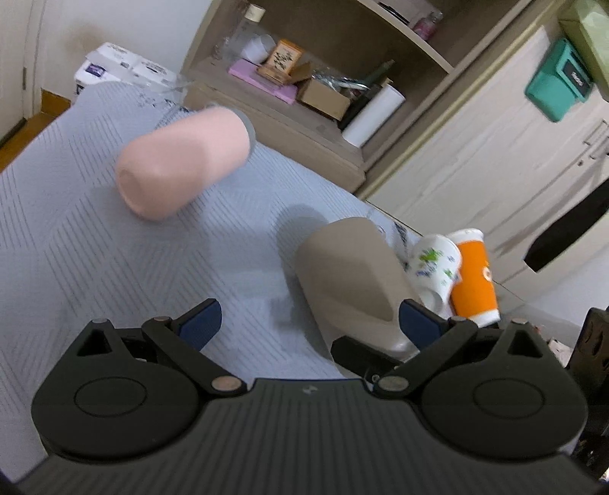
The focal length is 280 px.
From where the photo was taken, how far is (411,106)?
0.548m

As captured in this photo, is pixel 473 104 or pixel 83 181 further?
pixel 473 104

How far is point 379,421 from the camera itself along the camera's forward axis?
0.154 ft

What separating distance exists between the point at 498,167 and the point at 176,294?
2.201 feet

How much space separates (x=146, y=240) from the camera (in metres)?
0.174

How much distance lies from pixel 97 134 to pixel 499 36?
67.5 cm

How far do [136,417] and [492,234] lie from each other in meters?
0.874

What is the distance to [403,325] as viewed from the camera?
13.4 centimetres

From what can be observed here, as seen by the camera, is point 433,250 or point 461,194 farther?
point 461,194

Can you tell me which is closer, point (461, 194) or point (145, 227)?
point (145, 227)

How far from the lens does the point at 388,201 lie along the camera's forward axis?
0.641 m

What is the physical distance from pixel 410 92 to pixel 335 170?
0.849ft

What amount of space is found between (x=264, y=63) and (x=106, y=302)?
70.0 centimetres

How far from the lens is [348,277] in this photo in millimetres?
185

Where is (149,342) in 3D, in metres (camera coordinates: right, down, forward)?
(-0.053, 0.036, 0.079)

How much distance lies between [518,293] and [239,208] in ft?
4.219

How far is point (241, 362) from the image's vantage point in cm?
16.7

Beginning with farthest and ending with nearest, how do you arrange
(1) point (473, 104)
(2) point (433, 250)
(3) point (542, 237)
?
(3) point (542, 237) > (1) point (473, 104) > (2) point (433, 250)

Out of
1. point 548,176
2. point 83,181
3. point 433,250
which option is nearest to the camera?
point 83,181

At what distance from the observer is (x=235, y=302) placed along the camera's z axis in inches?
7.48

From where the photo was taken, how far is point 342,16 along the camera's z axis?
1.917ft

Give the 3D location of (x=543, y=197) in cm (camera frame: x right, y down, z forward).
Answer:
(64.6, -10.3, 57.3)

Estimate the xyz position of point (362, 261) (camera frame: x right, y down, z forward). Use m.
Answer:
(0.036, 0.018, 0.188)
